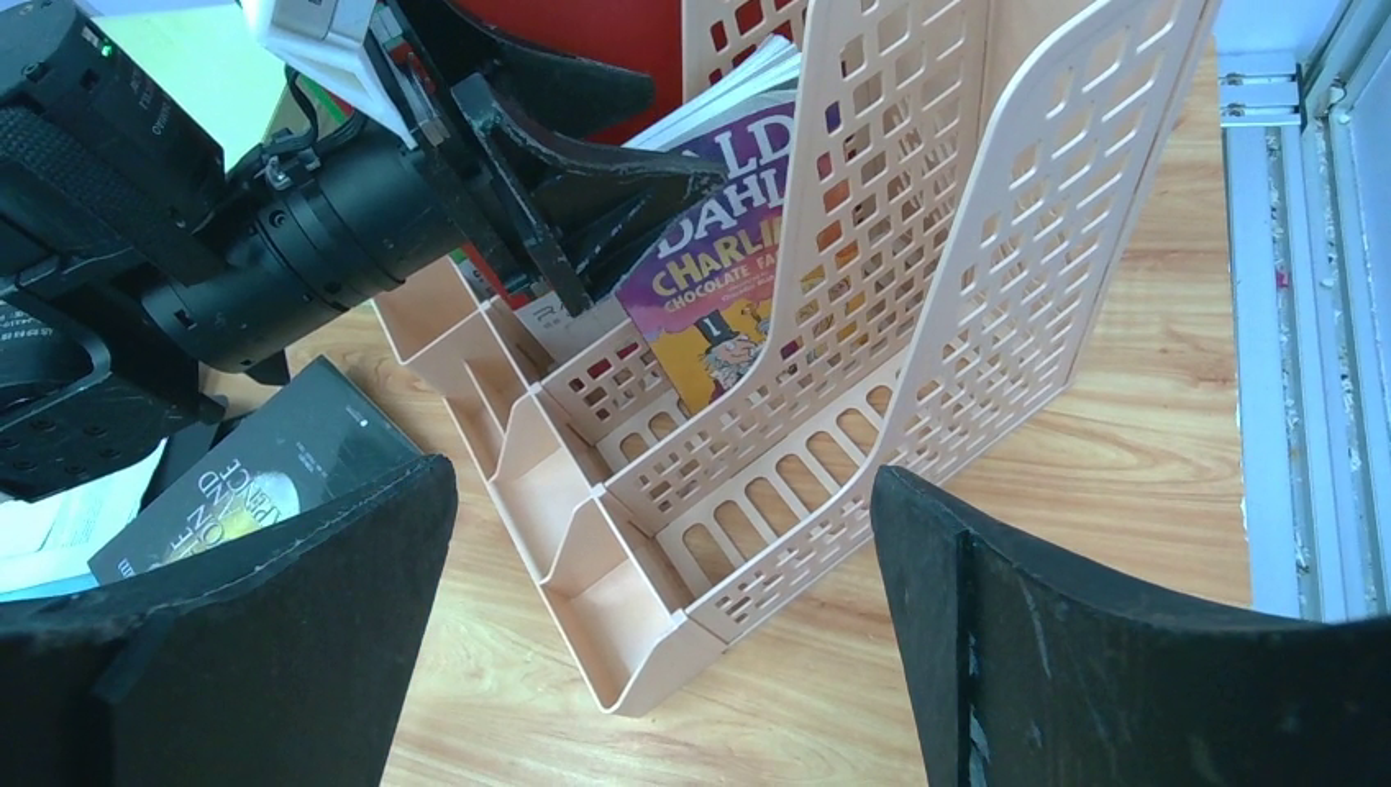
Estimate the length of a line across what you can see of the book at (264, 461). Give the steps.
Actual span ~ 22.0 cm
Endpoints: (97, 551), (372, 404)
Span in the image = sqrt((372 - 97)**2 + (551 - 404)**2) = 312 px
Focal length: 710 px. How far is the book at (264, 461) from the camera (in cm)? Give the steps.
Distance from the camera = focal length * actual span / span in the image = 710 * 22.0 / 312 = 50.1 cm
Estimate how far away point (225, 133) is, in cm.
45.7
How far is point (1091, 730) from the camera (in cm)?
6.6
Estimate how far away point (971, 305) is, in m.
0.264
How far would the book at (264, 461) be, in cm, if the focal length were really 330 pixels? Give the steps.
Distance from the camera = focal length * actual span / span in the image = 330 * 22.0 / 312 = 23.3 cm
